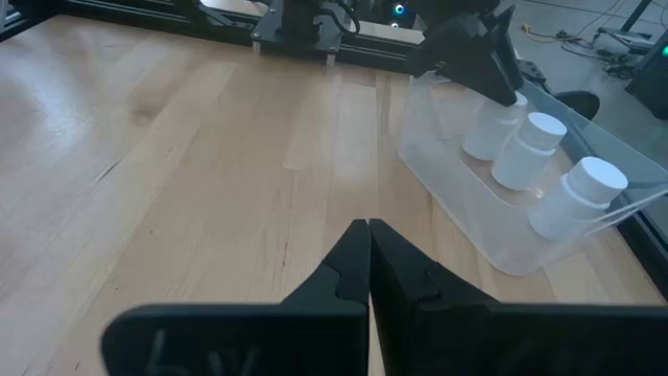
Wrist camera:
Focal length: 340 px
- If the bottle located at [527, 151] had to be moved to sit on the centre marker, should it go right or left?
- Left.
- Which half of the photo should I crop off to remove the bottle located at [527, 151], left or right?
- Right.
